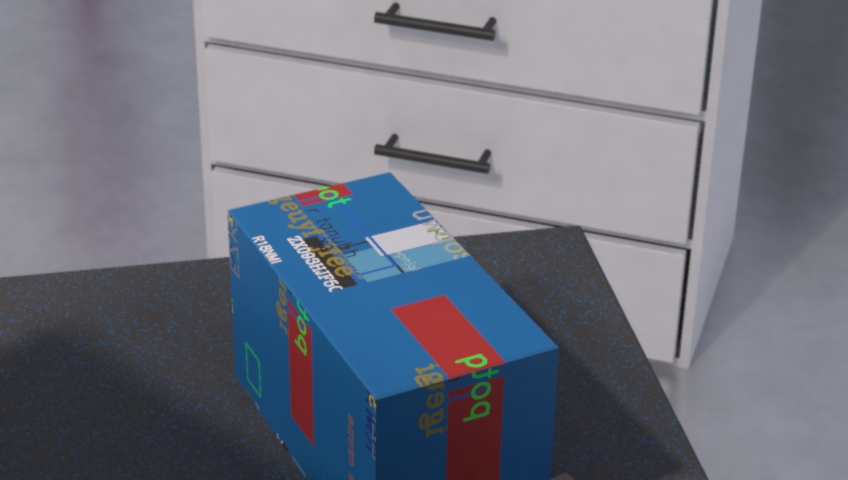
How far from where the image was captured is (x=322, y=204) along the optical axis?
68.7 cm

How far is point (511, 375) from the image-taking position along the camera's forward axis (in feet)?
1.996

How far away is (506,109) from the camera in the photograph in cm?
177.0

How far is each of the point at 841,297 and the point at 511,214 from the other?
1.310 ft

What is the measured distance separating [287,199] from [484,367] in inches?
4.98

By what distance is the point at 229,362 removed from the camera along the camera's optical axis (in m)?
0.733

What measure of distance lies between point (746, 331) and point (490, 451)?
1.345m

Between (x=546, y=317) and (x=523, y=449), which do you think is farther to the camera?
(x=546, y=317)

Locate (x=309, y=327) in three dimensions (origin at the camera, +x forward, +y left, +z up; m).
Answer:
(0.629, 0.039, -0.030)

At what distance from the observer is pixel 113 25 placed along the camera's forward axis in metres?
2.533

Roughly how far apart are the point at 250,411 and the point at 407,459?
118 millimetres

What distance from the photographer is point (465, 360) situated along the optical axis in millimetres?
604

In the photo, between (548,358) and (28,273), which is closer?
(548,358)

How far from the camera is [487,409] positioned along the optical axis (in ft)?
2.005

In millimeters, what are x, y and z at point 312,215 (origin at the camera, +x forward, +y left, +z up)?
(680, 41, 9)

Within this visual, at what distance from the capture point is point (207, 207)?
6.422 ft
